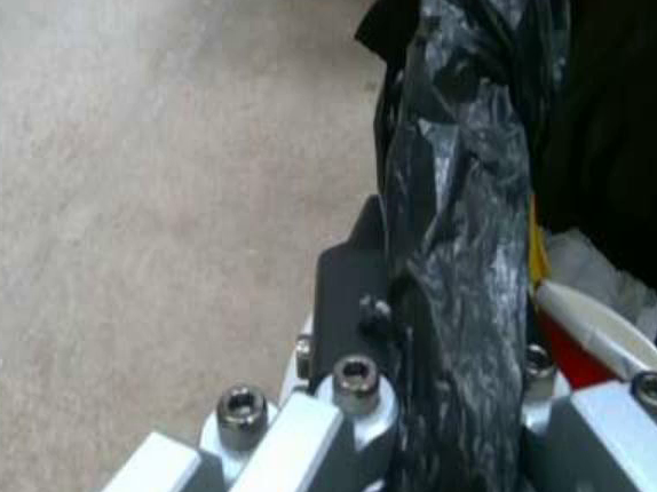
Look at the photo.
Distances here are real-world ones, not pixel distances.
Tell me how far it is between the spot at pixel (156, 263) and the spot at pixel (163, 222). Tell me briefly.
Answer: About 42 millimeters apart.
Camera distance of the spot at pixel (197, 391)? Tell me briefly.
Answer: 504 millimeters, roughly.
Depth ordering question: the spot at pixel (258, 371) in front of the spot at pixel (156, 263) relative to the camera?
Answer: Yes
Does the spot at pixel (63, 80) or the spot at pixel (119, 380) sit farther from the camera? Answer in a sentence.
Answer: The more distant is the spot at pixel (63, 80).
